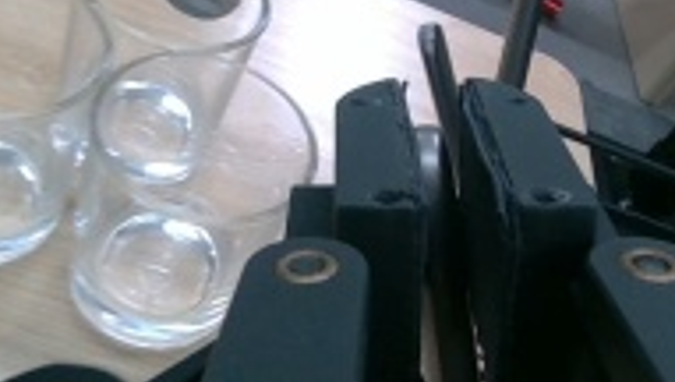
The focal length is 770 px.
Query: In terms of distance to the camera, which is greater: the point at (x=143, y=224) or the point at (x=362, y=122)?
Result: the point at (x=143, y=224)
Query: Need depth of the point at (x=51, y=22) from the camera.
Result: about 11.2 inches
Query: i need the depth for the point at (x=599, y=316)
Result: about 2.7 inches
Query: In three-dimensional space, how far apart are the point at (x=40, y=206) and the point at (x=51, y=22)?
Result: about 2.8 inches
